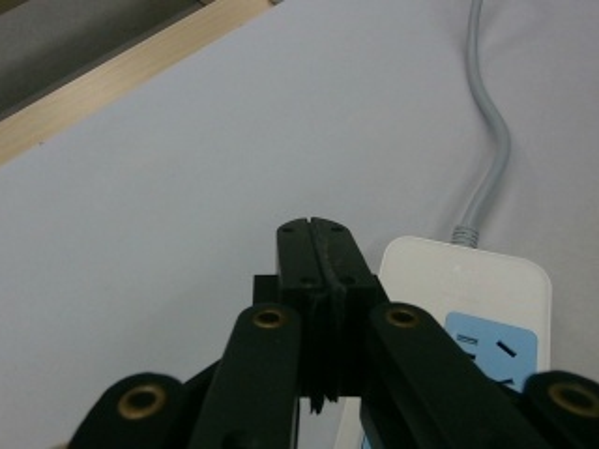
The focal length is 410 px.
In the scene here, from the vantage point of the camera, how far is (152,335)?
0.717 ft

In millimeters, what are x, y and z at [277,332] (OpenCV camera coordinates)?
(-4, 18, 67)

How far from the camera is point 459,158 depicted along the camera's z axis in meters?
0.258

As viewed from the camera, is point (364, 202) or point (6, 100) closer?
point (364, 202)

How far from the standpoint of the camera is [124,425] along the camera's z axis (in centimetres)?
5.1

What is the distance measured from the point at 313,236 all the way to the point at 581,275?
17.9cm

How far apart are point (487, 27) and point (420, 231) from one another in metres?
0.198

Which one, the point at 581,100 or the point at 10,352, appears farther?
the point at 581,100

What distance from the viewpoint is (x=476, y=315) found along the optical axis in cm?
17.7

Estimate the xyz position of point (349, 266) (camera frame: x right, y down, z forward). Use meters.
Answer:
(0.010, 0.009, 0.084)

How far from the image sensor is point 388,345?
6.5cm

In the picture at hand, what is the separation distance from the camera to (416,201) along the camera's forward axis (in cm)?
24.5

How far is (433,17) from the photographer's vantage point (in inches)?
13.31

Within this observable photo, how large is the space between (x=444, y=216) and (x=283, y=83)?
0.164 meters

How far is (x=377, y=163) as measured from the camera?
26.4cm

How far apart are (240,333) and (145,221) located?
0.710 feet

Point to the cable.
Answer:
(493, 122)

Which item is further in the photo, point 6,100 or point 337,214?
point 6,100
